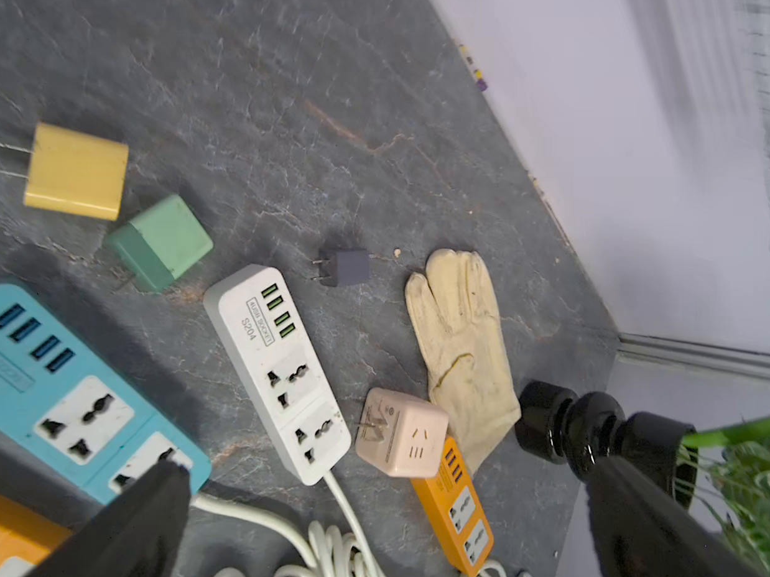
In a straight line, how far is the white power strip at [279, 369] from the fingertips (m)?
Answer:
0.220
